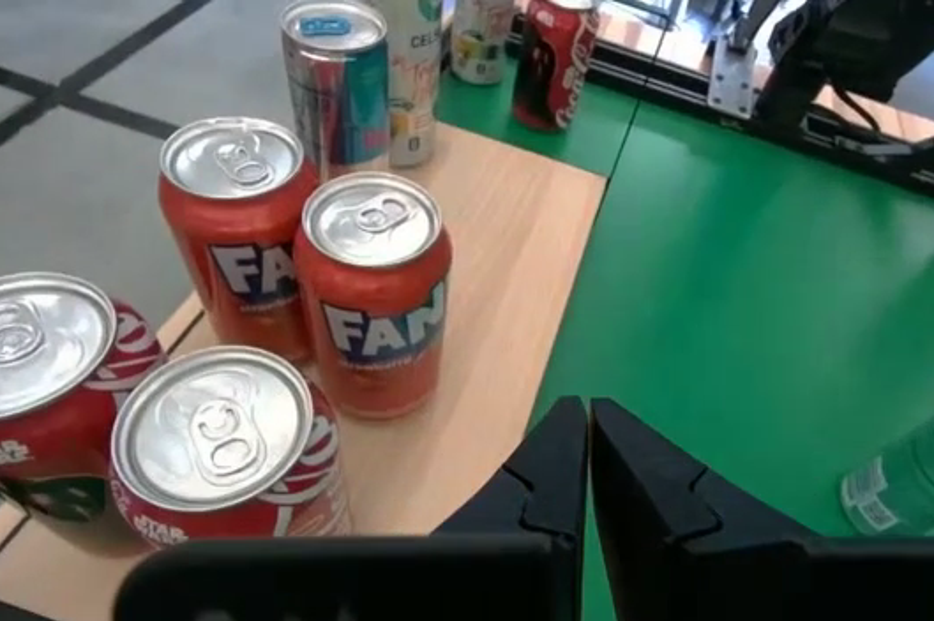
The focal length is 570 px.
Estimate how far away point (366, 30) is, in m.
0.295
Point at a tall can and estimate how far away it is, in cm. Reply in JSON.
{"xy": [373, 240], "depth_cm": 22.5}
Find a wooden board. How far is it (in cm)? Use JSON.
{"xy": [518, 200], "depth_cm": 44.2}
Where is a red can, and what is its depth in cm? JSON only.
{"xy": [62, 350], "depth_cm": 17.0}
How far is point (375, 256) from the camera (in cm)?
22.1
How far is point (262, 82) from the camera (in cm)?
171.0
